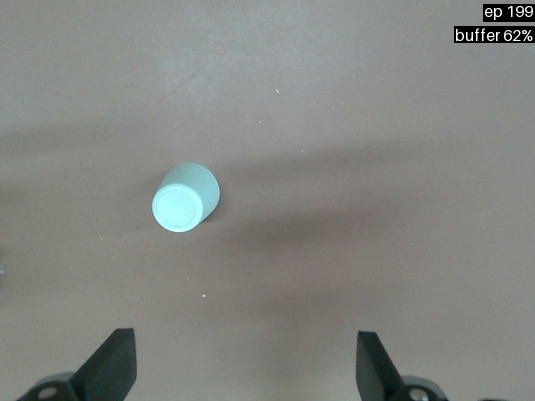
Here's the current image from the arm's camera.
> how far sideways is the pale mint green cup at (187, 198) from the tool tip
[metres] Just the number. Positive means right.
-0.081
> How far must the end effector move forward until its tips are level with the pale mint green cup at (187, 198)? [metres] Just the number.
0.253
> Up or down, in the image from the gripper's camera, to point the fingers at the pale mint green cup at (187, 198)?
up
